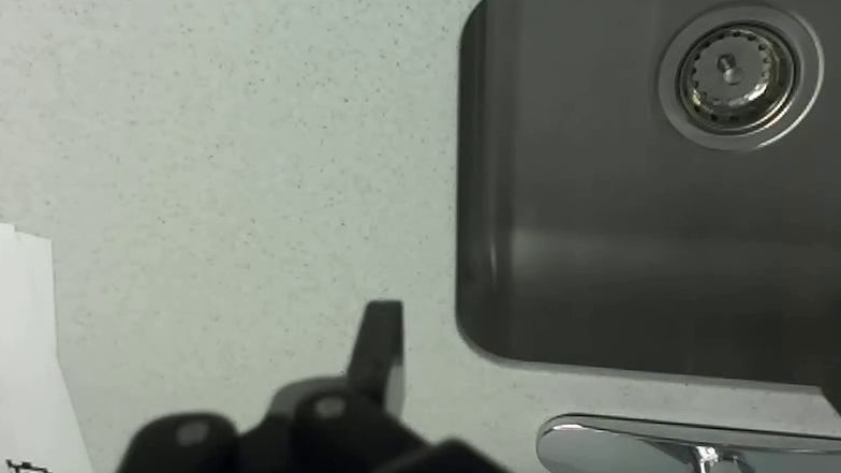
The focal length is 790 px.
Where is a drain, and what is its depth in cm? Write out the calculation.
Pixel: (739, 77)
Endpoints: (659, 77), (821, 77)
Size in the image = 821 − 659 = 162 px
Physical size ≈ 11.7 cm
Depth = focal length × physical size / size in the image = 790 × 11.7 / 162 = 57.1 cm
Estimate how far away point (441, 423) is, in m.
0.578
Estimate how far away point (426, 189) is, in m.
0.479
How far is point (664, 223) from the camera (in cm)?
64.6
